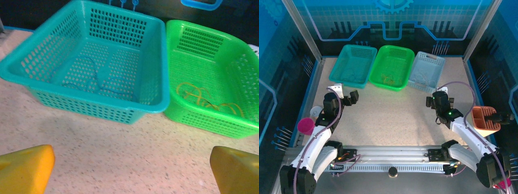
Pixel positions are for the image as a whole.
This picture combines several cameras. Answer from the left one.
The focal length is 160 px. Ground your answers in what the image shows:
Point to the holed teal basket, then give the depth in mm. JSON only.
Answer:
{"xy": [89, 107], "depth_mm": 277}

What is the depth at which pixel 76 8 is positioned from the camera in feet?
1.403

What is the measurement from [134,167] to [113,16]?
410mm

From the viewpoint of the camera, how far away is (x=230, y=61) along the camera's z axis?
50.8 cm

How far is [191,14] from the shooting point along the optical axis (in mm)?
497

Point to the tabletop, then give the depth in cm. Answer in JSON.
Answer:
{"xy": [121, 149], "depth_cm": 28.8}

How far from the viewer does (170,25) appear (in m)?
0.467

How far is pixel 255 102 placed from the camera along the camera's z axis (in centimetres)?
36.7

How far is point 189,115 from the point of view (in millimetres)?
305

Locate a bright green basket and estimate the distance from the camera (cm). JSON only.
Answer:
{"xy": [210, 48], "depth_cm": 53.4}

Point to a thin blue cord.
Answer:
[103, 88]

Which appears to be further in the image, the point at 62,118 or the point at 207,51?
the point at 207,51

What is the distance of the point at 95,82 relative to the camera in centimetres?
37.8

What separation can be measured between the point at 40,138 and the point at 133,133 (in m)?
0.167

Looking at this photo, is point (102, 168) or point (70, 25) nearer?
point (102, 168)

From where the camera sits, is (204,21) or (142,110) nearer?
(142,110)

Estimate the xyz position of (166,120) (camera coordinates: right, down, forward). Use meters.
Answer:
(0.082, 0.053, 0.351)

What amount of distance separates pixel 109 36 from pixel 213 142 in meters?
0.406

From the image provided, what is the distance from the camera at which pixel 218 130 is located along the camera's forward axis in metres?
0.331

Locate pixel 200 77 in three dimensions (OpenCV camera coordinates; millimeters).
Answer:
(216, -58, 477)

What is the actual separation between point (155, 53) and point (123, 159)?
0.245 meters

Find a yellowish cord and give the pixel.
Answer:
[200,96]
